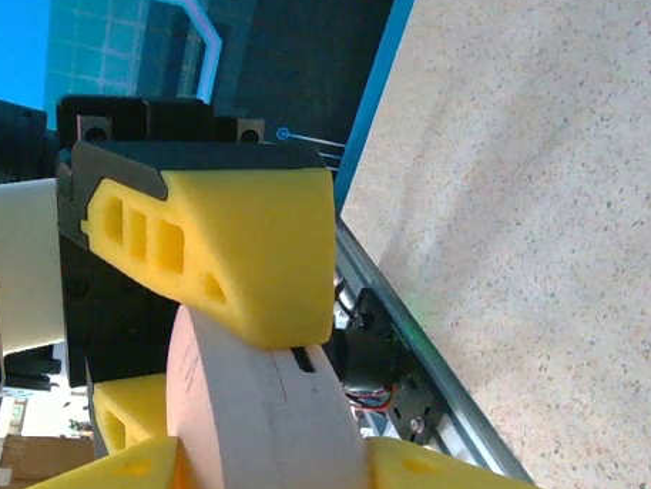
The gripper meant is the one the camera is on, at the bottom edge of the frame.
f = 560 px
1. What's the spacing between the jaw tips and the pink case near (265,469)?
18 millimeters
